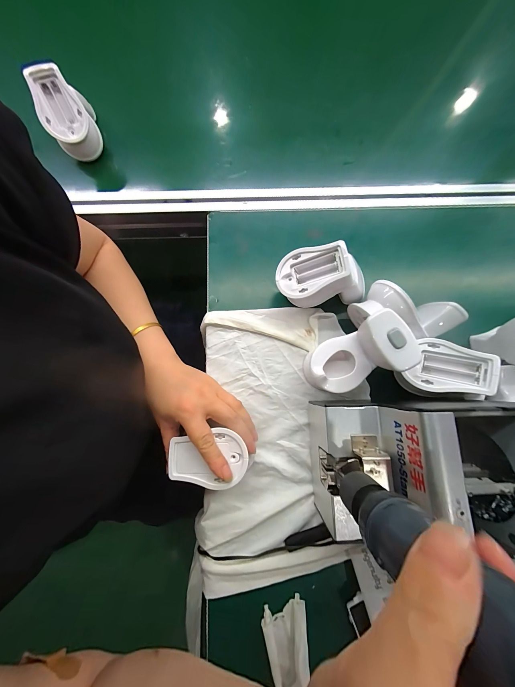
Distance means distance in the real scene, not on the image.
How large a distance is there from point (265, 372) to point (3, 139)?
32.1 cm

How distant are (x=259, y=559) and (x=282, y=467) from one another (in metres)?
0.102

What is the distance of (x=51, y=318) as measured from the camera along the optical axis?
0.180m

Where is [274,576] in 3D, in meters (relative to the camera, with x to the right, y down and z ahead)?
(0.020, 0.273, 0.273)

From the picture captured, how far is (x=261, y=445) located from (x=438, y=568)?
23.6 cm

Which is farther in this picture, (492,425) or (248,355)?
(248,355)

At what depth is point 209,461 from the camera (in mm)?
243

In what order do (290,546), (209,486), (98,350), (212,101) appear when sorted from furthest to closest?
(212,101)
(290,546)
(209,486)
(98,350)

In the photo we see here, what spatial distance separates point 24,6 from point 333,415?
1344 mm

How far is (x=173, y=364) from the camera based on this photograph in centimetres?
29.3

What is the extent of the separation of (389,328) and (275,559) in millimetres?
296

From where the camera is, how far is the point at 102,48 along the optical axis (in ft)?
2.274

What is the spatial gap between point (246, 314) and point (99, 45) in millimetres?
1011

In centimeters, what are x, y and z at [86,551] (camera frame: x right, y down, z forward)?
(-66.9, 81.6, 91.2)

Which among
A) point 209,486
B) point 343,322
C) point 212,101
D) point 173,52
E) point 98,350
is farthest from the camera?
point 212,101

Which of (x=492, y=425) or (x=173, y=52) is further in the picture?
(x=173, y=52)

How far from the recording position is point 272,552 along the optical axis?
27.5 centimetres

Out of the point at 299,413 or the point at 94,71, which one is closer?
the point at 299,413

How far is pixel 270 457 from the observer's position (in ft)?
0.996

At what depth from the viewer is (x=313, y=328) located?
337mm

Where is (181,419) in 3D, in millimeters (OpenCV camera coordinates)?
(-82, 82, 249)

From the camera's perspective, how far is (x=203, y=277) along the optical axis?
1039 millimetres

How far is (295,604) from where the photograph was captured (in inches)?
10.68
